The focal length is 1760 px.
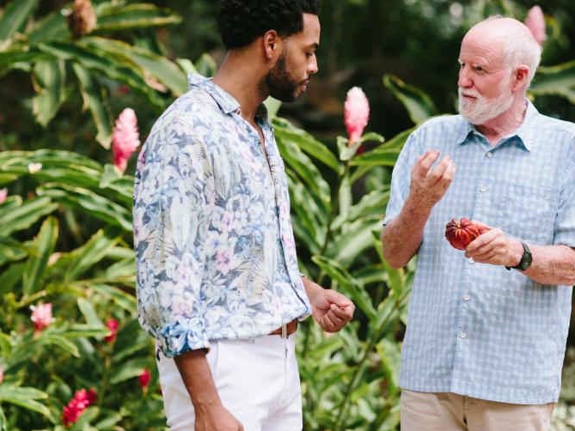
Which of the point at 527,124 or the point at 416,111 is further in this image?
the point at 416,111

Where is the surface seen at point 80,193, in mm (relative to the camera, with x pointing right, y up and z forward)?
(-839, 89, 7127)

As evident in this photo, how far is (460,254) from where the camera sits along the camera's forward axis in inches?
188

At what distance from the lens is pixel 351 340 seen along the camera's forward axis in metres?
7.02

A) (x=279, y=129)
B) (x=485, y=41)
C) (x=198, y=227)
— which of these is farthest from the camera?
(x=279, y=129)

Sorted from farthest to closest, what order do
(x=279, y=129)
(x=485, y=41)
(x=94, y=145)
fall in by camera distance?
(x=94, y=145) > (x=279, y=129) > (x=485, y=41)

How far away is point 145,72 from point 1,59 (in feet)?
2.12

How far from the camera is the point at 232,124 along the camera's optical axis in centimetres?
396

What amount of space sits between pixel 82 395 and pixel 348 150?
1.35 meters

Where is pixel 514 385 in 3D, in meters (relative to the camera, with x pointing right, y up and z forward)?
(0.59, -0.44, 4.60)

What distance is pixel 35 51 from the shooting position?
25.8 ft

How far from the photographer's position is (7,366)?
21.7 ft

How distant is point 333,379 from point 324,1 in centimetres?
1223

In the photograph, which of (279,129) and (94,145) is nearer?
(279,129)

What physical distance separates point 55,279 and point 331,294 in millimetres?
4817

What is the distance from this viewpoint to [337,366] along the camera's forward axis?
6942 mm

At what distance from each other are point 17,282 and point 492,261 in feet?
11.7

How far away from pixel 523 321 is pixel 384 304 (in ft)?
7.67

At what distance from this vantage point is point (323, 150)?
22.7 feet

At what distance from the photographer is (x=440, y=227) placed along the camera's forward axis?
4812mm

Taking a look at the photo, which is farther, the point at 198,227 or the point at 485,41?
the point at 485,41

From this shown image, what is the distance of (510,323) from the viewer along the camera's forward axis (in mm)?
4681

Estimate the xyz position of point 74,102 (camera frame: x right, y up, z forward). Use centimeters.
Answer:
(-150, 80, 1238)
